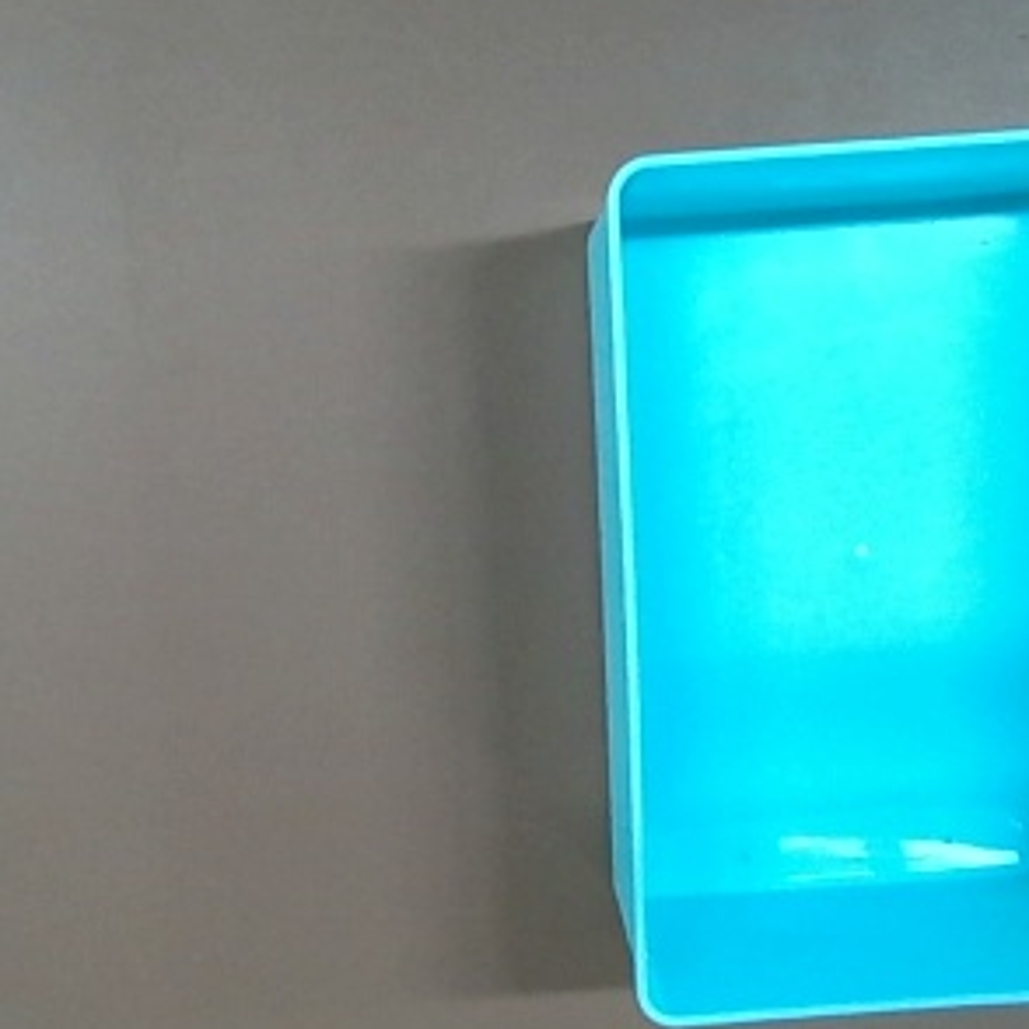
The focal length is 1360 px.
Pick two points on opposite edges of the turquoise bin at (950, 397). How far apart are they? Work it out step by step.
Actual size ≈ 32.2 cm
Edges: (943, 138), (976, 1002)
Size in the image = √((976 - 943)² + (1002 - 138)²) = 865 px
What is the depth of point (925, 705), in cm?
59.6
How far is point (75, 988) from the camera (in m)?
0.62
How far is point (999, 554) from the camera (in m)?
0.59
